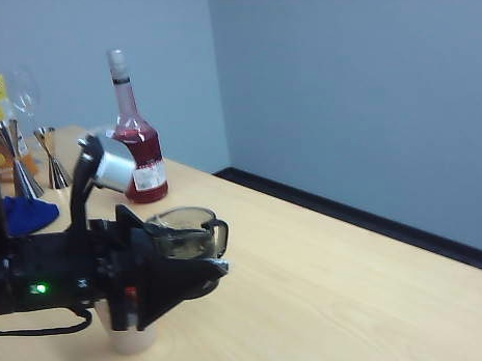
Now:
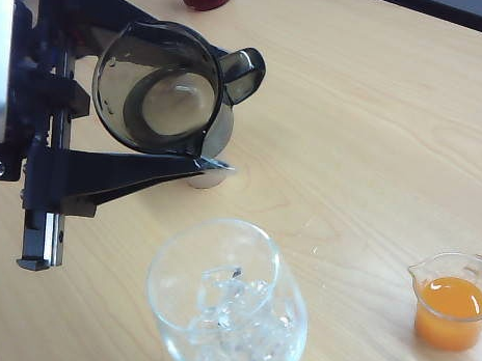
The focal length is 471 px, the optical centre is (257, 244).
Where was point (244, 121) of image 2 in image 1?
hidden
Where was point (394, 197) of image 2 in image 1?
out of view
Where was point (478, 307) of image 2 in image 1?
out of view
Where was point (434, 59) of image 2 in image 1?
[331, 249]
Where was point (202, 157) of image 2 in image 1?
moved
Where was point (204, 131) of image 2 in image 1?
moved
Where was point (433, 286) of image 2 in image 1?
out of view
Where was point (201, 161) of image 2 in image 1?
moved
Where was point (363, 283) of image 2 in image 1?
out of view
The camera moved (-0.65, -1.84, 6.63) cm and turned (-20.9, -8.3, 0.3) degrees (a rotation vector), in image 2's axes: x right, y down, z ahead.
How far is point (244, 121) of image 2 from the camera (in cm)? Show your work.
Same point in image 1: hidden, so can't triangulate
Estimated depth ≈ 60.8 cm
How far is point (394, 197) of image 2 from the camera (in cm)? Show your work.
Same point in image 1: out of view, so can't triangulate
Estimated depth ≈ 48.5 cm
